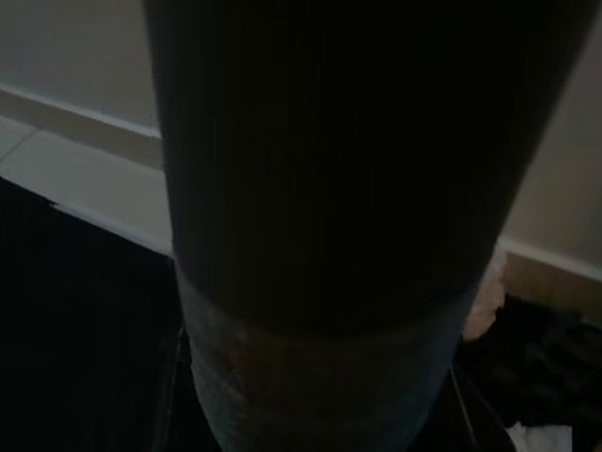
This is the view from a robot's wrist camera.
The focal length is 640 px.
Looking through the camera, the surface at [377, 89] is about 4.3 centimeters away.
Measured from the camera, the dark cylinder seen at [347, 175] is 4.7 centimeters away.
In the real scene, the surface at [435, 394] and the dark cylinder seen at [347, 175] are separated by 2.9 centimeters, point to point.
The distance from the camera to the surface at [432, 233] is 5.1 centimeters.
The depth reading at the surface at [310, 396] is 5.8 centimeters.
